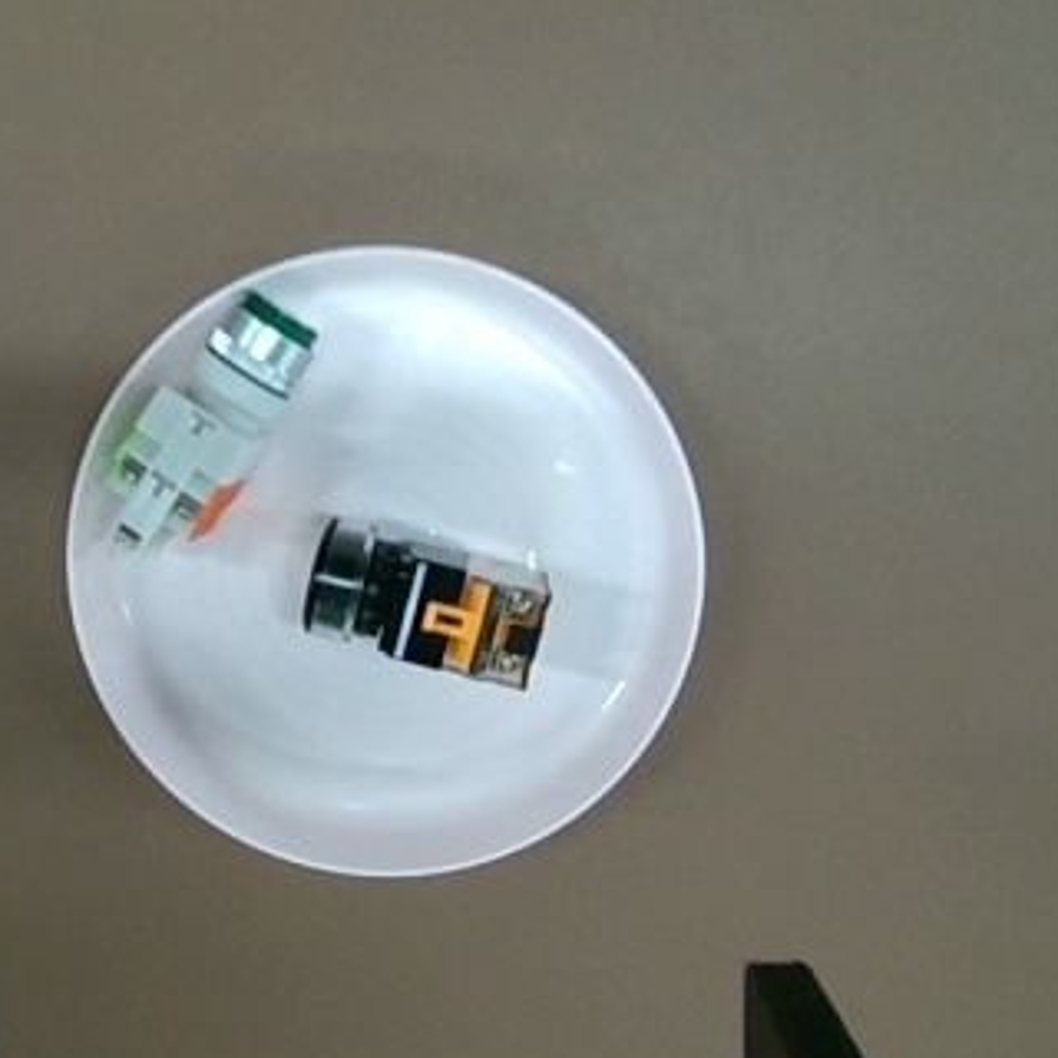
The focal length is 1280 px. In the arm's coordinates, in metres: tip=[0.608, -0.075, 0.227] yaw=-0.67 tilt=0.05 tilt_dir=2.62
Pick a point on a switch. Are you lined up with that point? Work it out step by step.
Switch: pixel (428, 606)
Spot straight below the gripper: (436, 655)
Error right in the picture ≈ -0.002 m
Error up in the picture ≈ 0.014 m
Picture right, in the arm's axes = (cos(yaw), sin(yaw)) = (cos(-0.67), sin(-0.67)) = (0.784, -0.621)
Picture up, in the arm's axes = (-sin(yaw), cos(yaw)) = (0.621, 0.784)
Move = error right × picture right + error up × picture up = -0.002 × (0.784, -0.621) + 0.014 × (0.621, 0.784) = (0.007, 0.012) m
Goal = tip + move = (0.608, -0.075) + (0.007, 0.012) = (0.615, -0.063) m
Distance to move = √(0.007² + 0.012²) = 0.014 m
Lined up (within 0.02 m)? 0.014 < 0.02, so yes
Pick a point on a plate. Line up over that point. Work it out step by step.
Plate: pixel (378, 795)
Spot straight below the gripper: (436, 655)
Error right in the picture ≈ -0.020 m
Error up in the picture ≈ -0.052 m
Picture right, in the arm's axes = (cos(yaw), sin(yaw)) = (cos(-0.67), sin(-0.67)) = (0.784, -0.621)
Picture up, in the arm's axes = (-sin(yaw), cos(yaw)) = (0.621, 0.784)
Move = error right × picture right + error up × picture up = -0.020 × (0.784, -0.621) + (-0.052) × (0.621, 0.784) = (-0.048, -0.028) m
Goal = tip + move = (0.608, -0.075) + (-0.048, -0.028) = (0.560, -0.103) m
Distance to move = √((-0.048)² + (-0.028)²) = 0.056 m
Already lined up (within 0.02 m)? 0.056 ≥ 0.02, so no
